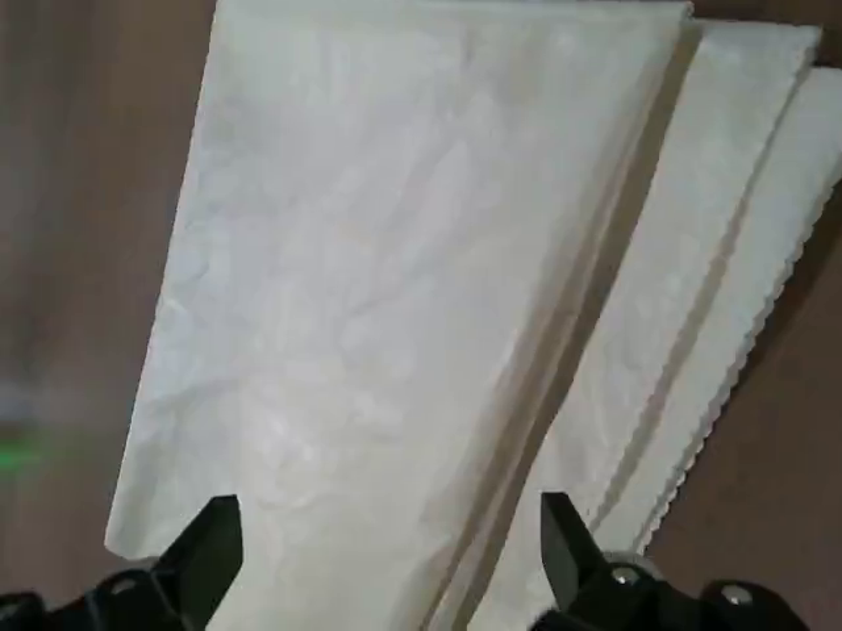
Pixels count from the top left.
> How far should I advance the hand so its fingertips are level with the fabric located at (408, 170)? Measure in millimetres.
128 millimetres.
